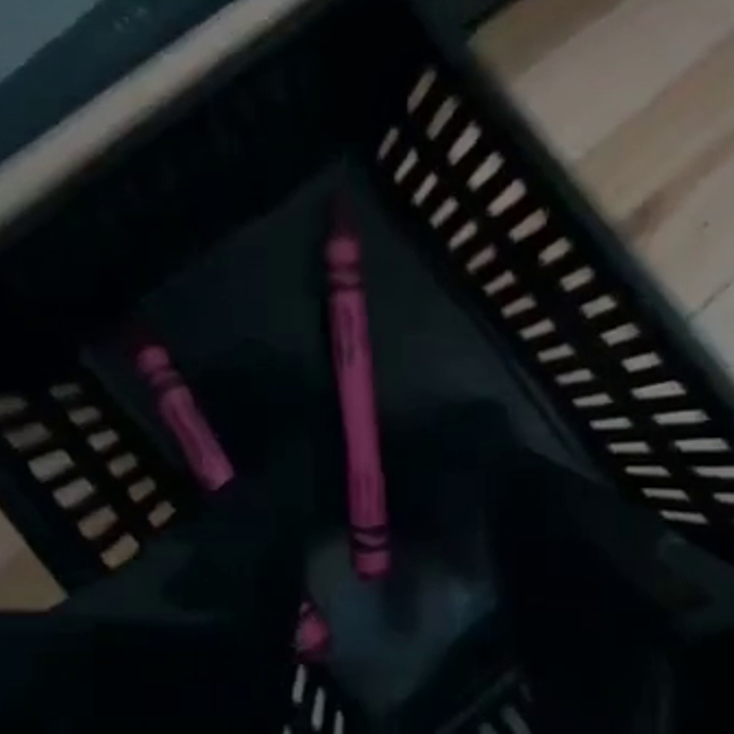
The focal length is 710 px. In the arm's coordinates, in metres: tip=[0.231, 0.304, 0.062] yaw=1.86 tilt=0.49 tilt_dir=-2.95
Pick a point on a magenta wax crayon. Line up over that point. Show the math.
Magenta wax crayon: pixel (210, 462)
Spot straight below the gripper: (375, 462)
Error right in the image ≈ -0.038 m
Error up in the image ≈ 0.001 m
Image right, in the arm's axes = (cos(yaw), sin(yaw)) = (cos(1.86), sin(1.86)) = (-0.285, 0.958)
Image up, in the arm's axes = (-sin(yaw), cos(yaw)) = (-0.958, -0.285)
Move = error right * image right + error up * image up = -0.038 * (-0.285, 0.958) + 0.001 * (-0.958, -0.285) = (0.010, -0.037) m
Goal = tip + move = (0.231, 0.304) + (0.010, -0.037) = (0.241, 0.267) m
Distance to move = sqrt(0.010^2 + (-0.037)^2) = 0.038 m
Lined up before moving (within 0.02 m)? 0.038 >= 0.02, so no
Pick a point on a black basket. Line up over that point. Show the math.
Black basket: pixel (349, 109)
Spot straight below the gripper: (375, 462)
Error right in the image ≈ -0.007 m
Error up in the image ≈ 0.077 m
Image right, in the arm's axes = (cos(yaw), sin(yaw)) = (cos(1.86), sin(1.86)) = (-0.285, 0.958)
Image up, in the arm's axes = (-sin(yaw), cos(yaw)) = (-0.958, -0.285)
Move = error right * image right + error up * image up = -0.007 * (-0.285, 0.958) + 0.077 * (-0.958, -0.285) = (-0.072, -0.029) m
Goal = tip + move = (0.231, 0.304) + (-0.072, -0.029) = (0.159, 0.275) m
Distance to move = sqrt((-0.072)^2 + (-0.029)^2) = 0.078 m
Lined up before moving (within 0.02 m)? 0.078 >= 0.02, so no
